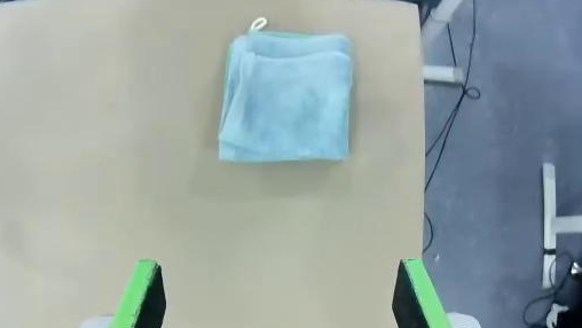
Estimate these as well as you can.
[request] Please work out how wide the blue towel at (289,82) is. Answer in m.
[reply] 0.175m
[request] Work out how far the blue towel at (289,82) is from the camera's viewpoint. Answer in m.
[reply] 0.573m
